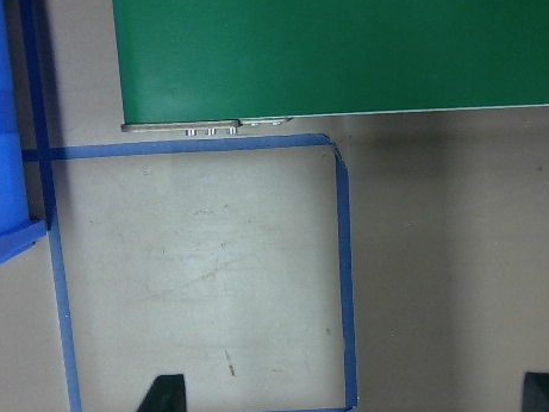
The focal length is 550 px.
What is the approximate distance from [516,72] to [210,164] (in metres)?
0.240

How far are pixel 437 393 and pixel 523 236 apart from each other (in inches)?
6.09

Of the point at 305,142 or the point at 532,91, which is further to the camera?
the point at 305,142

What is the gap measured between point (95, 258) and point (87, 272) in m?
0.014

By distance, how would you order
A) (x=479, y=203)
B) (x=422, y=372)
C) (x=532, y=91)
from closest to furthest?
1. (x=532, y=91)
2. (x=479, y=203)
3. (x=422, y=372)

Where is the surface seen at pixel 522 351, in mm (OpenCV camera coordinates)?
(212, 125, 462)

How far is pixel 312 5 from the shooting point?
0.357 m

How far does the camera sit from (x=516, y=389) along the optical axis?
0.469 metres

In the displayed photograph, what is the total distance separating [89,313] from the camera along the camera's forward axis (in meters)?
0.484

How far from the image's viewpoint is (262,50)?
36.5 centimetres

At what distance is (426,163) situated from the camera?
1.437ft

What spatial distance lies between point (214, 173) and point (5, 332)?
228 millimetres

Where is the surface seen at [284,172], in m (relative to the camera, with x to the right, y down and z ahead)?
(0.008, -0.028, 0.448)

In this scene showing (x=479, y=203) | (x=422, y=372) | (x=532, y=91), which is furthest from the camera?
(x=422, y=372)

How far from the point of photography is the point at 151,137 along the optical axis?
1.480ft

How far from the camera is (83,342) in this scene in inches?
19.27

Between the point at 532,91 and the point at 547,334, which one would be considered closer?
the point at 532,91

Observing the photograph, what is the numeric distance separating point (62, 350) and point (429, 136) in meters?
0.358

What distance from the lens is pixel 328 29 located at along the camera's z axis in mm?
359

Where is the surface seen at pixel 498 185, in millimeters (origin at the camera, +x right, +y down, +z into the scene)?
(182, -17, 437)

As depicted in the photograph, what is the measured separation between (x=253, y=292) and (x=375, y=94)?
201 mm

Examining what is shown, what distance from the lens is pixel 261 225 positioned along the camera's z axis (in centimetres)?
45.8

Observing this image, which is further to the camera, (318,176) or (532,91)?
(318,176)
